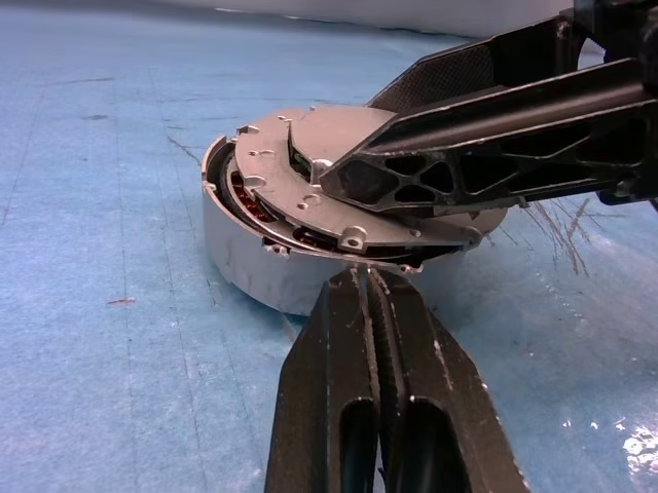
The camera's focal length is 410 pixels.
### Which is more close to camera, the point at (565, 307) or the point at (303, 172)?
point at (303, 172)

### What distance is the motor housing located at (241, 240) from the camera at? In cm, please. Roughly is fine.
12

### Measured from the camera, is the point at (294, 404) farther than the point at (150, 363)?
No

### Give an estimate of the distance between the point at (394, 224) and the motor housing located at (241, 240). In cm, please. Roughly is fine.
4

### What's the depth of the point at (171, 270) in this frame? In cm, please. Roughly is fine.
14

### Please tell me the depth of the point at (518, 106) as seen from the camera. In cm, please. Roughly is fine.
8

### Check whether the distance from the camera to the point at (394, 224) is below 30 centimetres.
Yes

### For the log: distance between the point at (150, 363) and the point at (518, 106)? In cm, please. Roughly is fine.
11

